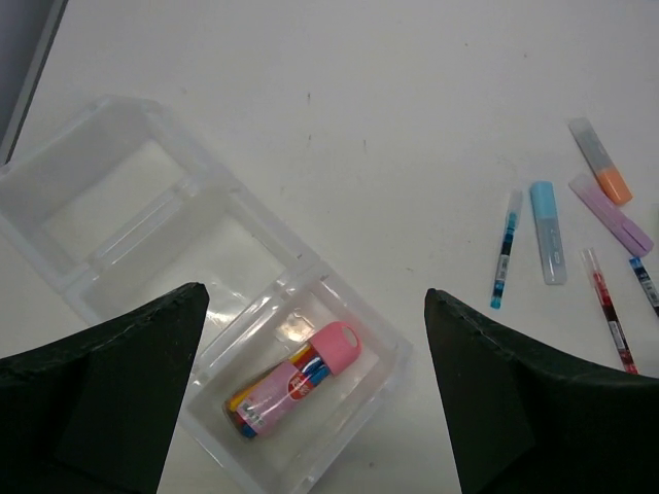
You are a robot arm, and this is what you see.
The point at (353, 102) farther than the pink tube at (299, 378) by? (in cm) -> 12.9 cm
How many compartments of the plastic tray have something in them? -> Just one
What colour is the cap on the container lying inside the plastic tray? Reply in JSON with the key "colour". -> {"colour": "pink"}
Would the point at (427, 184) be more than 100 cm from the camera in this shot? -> no
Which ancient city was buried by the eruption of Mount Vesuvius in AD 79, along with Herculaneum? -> Pompeii
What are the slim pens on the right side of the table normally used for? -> Writing or drawing
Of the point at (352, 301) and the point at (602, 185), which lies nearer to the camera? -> the point at (352, 301)
